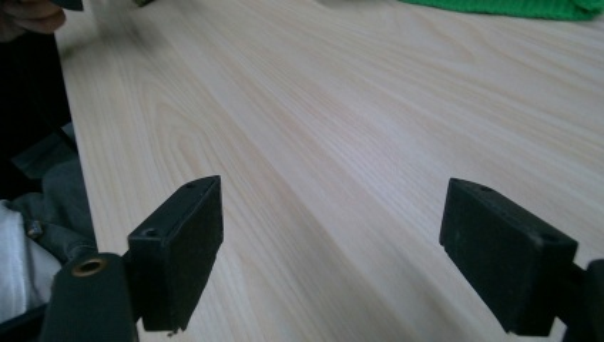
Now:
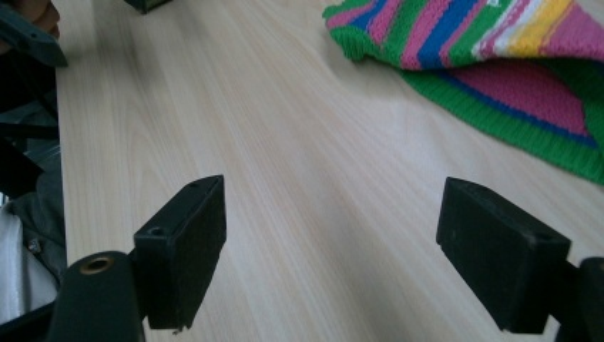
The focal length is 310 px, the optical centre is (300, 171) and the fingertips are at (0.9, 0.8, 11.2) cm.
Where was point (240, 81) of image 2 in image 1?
[241, 29]
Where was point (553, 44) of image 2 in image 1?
out of view
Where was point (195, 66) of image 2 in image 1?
[197, 28]
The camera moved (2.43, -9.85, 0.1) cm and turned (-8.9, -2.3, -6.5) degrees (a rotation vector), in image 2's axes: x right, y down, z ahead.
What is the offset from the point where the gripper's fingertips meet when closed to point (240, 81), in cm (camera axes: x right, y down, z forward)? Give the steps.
Match in image 1: (241, 29)
Lens distortion: small
Corrected for the turn = (241, 29) rotated by (8.9, 2.3, 6.5) degrees = (270, -39)
Disparity in y = -39 - 81 = -120 px
Pixels from centre = -39 - 171 = -210 px
Depth = (focal length × move down - pixels from centre × move ahead) / disparity = (310 × (-9.85) - (-210) × 0.1) / (-120) = (-3053.5 - (-21)) / (-120) = -3032.5 / (-120) = 25.3 cm
Right of the camera = (x - centre x) × depth / focal length = (240 - 300) × 25.3 / 310 = -4.9 cm
Down from the camera = (y - centre y) × depth / focal length = (81 - 171) × 25.3 / 310 = -7.3 cm
From the fingertips = (right, down, depth) - fingertips = (-4.9, -7.3, 25.3) - (0.9, 0.8, 11.2) = (-5.8, -8.1, 14.1) cm
Between the fingers? no
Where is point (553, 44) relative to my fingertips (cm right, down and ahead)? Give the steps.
Match in image 1: out of view, so can't triangulate
Depth by eye ≈ 14.6 cm
Right of the camera = (x - centre x) × depth / focal length = (553 - 300) × 14.6 / 310 = 11.9 cm
Down from the camera = (y - centre y) × depth / focal length = (44 - 171) × 14.6 / 310 = -6.0 cm
From the fingertips = (right, down, depth) - fingertips = (11.9, -6.0, 14.6) - (0.9, 0.8, 11.2) = (11.0, -6.8, 3.4) cm
Between the fingers? no
